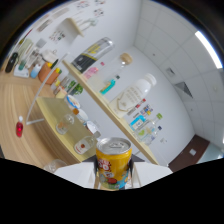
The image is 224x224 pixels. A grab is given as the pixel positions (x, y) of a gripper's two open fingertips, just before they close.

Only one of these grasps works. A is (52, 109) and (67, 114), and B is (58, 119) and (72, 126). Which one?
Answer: B

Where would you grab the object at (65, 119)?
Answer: [[58, 115], [73, 130]]

